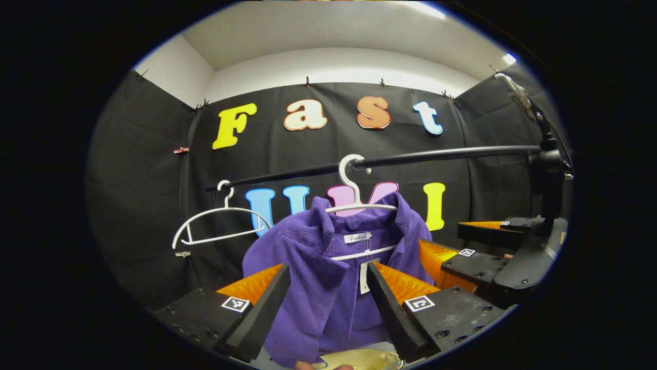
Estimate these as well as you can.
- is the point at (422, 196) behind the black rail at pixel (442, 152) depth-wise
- Yes.
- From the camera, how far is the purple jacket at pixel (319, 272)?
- 0.215 meters or so.
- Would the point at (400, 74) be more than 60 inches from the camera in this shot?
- No.
